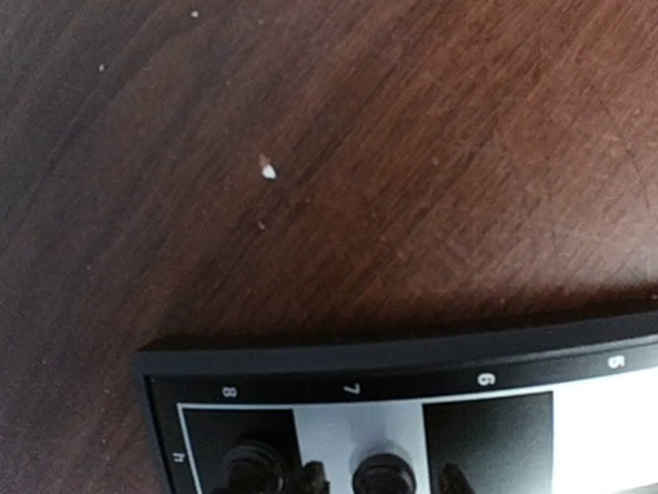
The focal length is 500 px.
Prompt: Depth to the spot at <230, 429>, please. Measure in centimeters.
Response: 12.4 centimeters

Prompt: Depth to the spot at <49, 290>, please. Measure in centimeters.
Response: 15.4 centimeters

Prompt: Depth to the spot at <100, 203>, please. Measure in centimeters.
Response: 14.6 centimeters

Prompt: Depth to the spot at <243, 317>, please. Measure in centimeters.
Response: 13.8 centimeters

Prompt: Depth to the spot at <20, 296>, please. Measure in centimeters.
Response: 15.8 centimeters

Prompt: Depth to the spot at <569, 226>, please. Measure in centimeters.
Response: 11.7 centimeters

